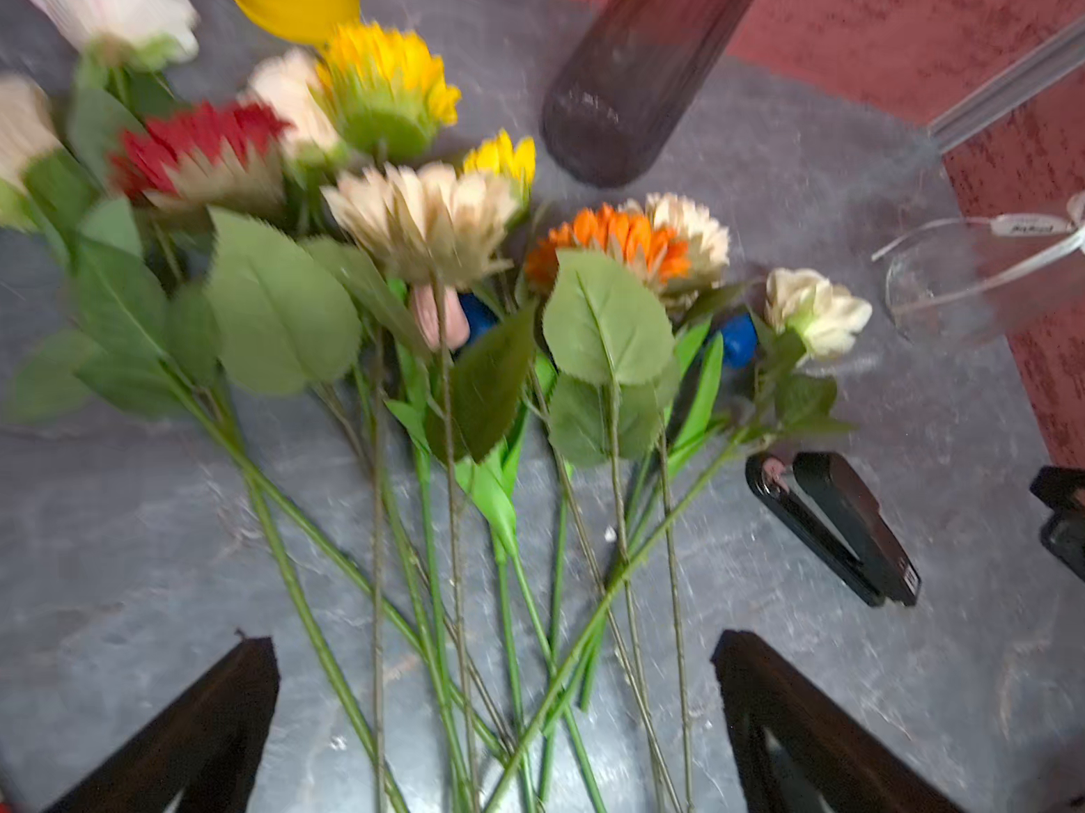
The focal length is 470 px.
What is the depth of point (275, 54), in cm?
32.9
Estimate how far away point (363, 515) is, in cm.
26.8
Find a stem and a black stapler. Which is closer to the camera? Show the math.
Stem: at (440, 292), depth ≈ 24.4 cm
Black stapler: at (825, 504), depth ≈ 33.6 cm
Depths: 24.4 < 33.6
Closer: stem
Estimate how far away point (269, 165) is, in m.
0.25
